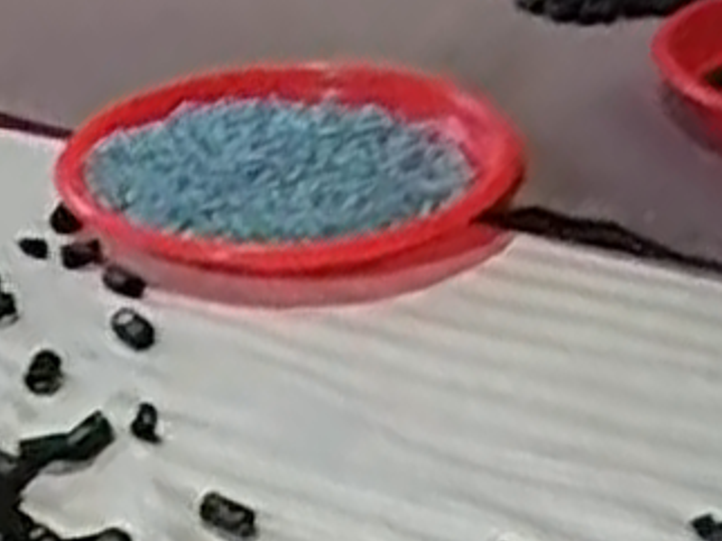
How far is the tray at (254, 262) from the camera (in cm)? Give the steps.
Endpoints: (54, 188), (523, 167)
Physical size ≈ 22.0 cm
Apparent size = √((523 − 54)² + (188 − 167)²) = 469 px
Focal length ≈ 1590 px
Depth = focal length × physical size / apparent size = 1590 × 22.0 / 469 = 74.6 cm
